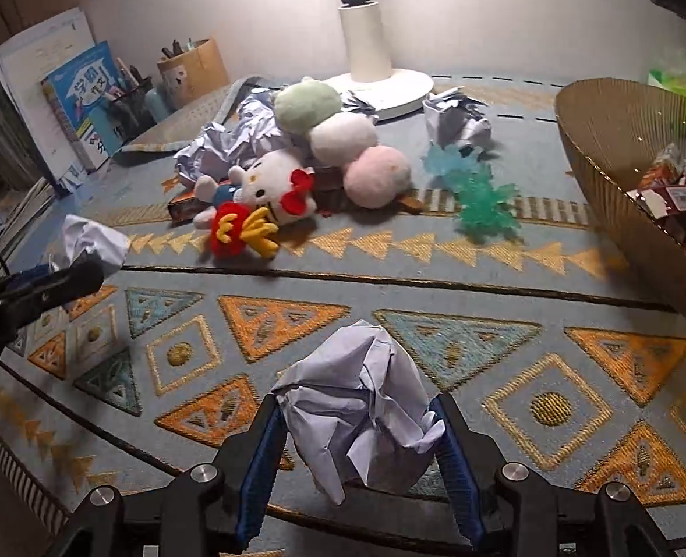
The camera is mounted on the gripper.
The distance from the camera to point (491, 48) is 376 millimeters.
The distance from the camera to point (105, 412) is 174 millimeters.
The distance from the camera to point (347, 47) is 357 millimeters.
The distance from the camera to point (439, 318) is 174 millimeters.
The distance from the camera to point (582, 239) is 190 millimeters.
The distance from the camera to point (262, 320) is 195 millimeters.
